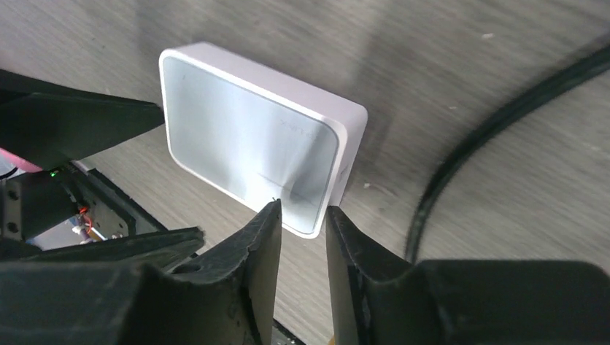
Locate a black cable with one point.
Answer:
[470,144]

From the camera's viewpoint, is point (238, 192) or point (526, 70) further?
point (238, 192)

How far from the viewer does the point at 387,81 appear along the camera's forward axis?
0.124 m

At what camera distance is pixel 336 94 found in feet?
0.454

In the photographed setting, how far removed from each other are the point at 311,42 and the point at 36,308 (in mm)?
126

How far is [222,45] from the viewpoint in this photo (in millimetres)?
157

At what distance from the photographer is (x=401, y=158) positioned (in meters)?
0.137

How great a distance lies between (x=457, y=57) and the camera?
10.8 centimetres

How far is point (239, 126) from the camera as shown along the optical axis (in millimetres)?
143

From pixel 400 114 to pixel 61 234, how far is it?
0.501 meters

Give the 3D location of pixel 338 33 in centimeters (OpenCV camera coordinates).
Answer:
(1.3, -5.5, 12.5)

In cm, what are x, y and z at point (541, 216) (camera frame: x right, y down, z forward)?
(9.0, 1.7, 11.8)

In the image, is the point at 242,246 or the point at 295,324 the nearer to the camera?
the point at 242,246

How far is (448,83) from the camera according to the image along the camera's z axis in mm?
113

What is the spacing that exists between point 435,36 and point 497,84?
2.7 centimetres

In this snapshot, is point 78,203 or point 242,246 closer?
point 242,246

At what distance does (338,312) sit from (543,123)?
0.299 ft

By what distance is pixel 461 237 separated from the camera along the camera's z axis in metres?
0.140
